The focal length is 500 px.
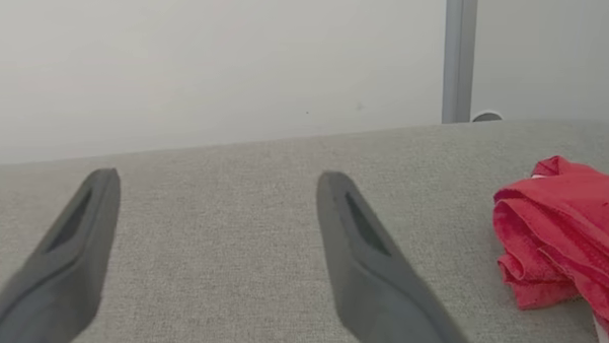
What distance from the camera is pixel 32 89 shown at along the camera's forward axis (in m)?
0.593

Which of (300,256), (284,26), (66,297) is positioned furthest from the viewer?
(284,26)

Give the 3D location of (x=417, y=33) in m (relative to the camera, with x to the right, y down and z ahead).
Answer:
(0.134, -0.164, 0.614)

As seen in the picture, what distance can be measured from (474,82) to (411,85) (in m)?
0.110

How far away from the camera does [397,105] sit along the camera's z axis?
2.164 ft

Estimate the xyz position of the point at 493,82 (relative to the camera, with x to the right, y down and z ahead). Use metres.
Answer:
(0.248, -0.120, 0.710)

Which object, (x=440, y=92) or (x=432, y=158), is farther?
(x=440, y=92)

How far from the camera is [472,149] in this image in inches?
17.27

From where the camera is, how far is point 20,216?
38.1 cm

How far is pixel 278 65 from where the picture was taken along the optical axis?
2.019ft

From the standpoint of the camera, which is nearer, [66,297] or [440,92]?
[66,297]

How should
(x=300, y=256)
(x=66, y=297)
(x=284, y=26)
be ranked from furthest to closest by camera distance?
(x=284, y=26)
(x=300, y=256)
(x=66, y=297)

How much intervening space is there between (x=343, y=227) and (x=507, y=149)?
0.376 meters

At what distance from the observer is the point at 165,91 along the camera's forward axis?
0.616 meters

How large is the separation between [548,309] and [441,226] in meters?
0.078

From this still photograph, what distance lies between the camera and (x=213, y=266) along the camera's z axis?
1.073ft

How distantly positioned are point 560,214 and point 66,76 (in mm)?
545

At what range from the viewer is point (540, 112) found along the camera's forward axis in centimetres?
73.9

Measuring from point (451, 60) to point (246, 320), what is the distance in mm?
483

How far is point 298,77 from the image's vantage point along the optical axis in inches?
24.67

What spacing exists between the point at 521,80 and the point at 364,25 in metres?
0.244

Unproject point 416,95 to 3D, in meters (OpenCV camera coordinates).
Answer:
(0.138, -0.096, 0.656)

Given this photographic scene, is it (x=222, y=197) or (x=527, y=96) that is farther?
(x=527, y=96)
